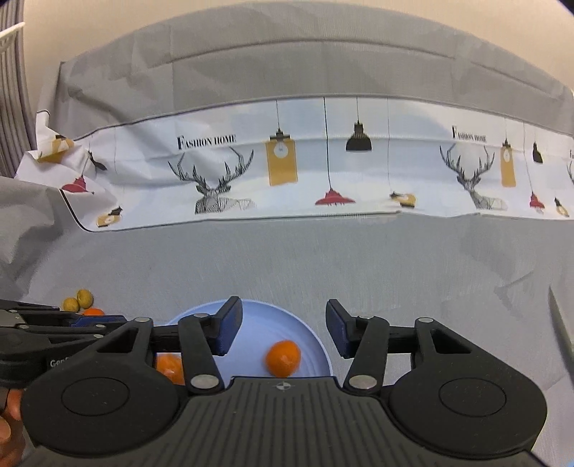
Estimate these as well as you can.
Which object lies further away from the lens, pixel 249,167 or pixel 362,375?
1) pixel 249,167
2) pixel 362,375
1
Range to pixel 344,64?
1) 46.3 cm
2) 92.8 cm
1
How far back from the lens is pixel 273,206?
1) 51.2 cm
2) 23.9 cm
1
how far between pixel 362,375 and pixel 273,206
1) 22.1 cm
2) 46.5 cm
2
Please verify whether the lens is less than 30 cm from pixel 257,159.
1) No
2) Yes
1
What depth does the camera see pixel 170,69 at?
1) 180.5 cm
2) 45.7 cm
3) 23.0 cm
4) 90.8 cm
2
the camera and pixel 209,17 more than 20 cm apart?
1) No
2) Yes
2
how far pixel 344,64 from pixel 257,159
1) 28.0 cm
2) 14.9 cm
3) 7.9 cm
1
